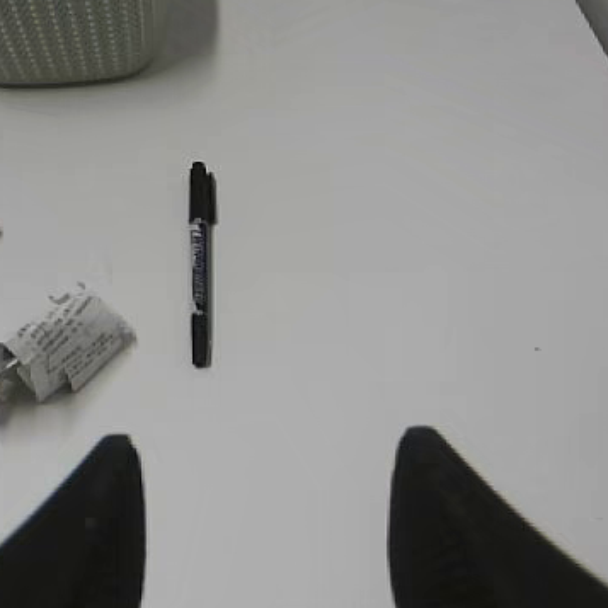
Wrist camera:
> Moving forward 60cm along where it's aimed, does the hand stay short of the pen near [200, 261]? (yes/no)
no
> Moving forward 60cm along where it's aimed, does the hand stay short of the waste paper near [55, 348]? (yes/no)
no
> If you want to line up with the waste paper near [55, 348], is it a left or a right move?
left
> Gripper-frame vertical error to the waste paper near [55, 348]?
down 9.1cm
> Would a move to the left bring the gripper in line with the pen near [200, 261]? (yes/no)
yes
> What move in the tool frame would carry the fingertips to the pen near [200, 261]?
left 3.1cm, down 7.7cm, forward 31.1cm
